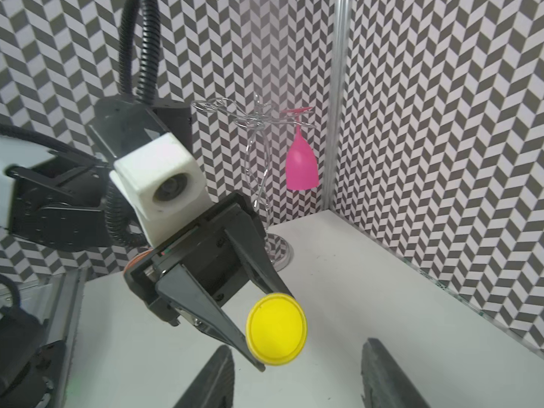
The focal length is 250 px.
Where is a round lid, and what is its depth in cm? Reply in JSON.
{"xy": [276, 329], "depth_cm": 13.3}
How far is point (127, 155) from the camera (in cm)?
11.5
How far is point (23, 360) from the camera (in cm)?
31.1
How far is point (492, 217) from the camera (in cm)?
46.0
